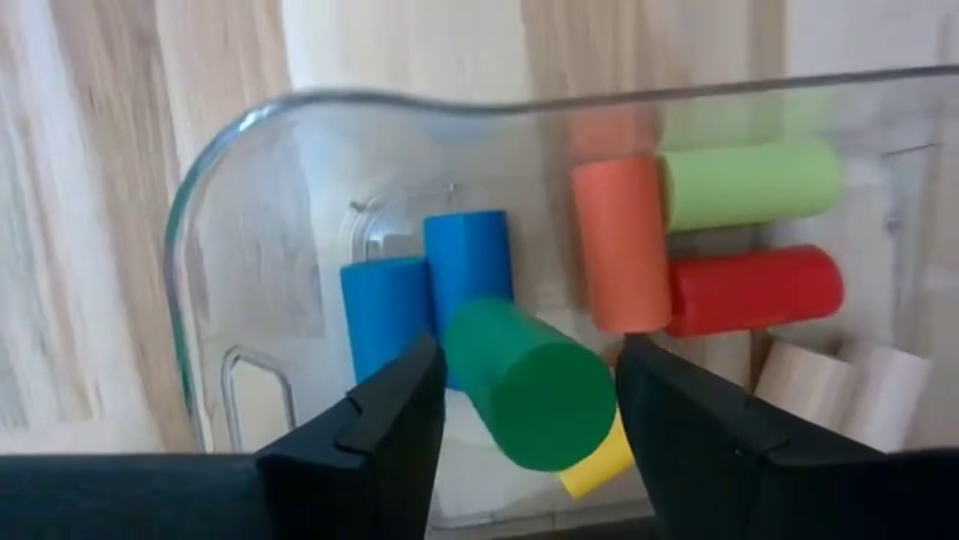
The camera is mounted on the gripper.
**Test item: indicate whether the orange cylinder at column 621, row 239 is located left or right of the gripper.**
Right for the orange cylinder at column 621, row 239.

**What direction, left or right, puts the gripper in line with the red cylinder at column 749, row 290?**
I'd say right.

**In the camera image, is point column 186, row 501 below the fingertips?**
Yes.

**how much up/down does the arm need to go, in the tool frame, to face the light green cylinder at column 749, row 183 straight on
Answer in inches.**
1.1 inches up.

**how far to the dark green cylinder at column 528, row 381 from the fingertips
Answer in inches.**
0.3 inches from the fingertips.

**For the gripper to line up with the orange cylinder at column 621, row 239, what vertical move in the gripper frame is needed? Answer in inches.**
0.4 inches up in the tool frame.

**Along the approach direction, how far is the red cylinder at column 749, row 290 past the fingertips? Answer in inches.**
Around 2.6 inches forward.

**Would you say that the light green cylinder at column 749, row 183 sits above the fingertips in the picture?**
Yes.

